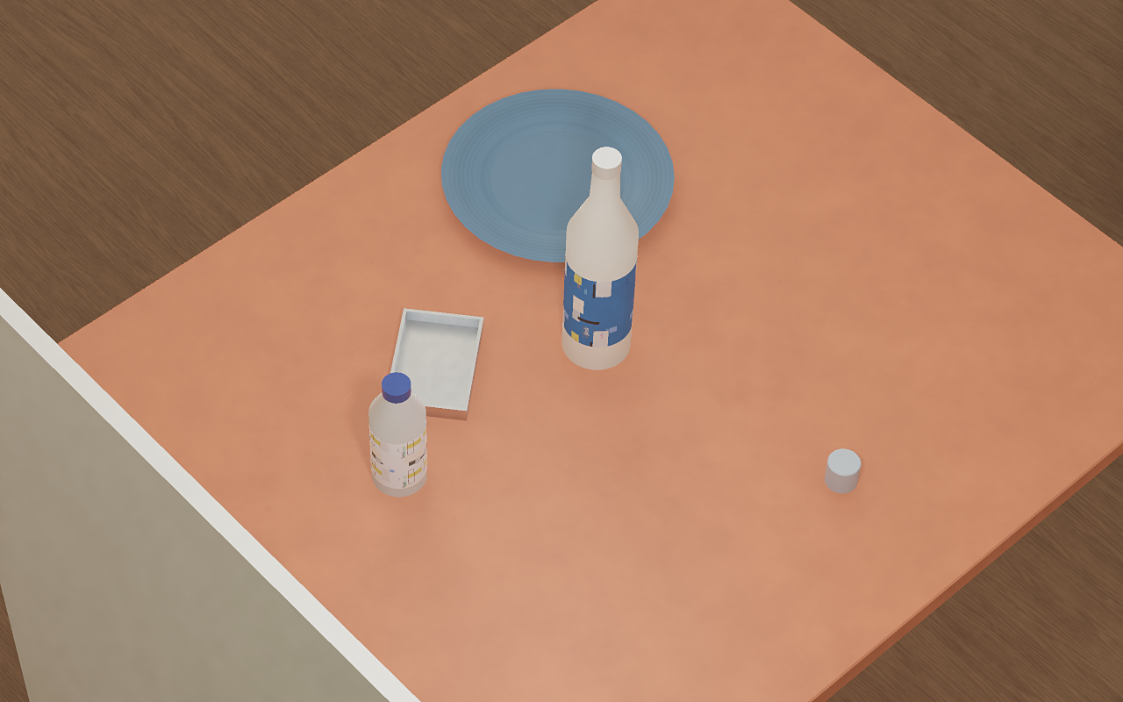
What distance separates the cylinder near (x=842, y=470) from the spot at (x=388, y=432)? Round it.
0.5 m

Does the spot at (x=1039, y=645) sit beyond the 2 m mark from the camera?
Yes

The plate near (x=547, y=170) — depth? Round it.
3.1 m

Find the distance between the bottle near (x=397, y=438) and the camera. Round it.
2.7 m

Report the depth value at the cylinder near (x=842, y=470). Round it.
2.8 m

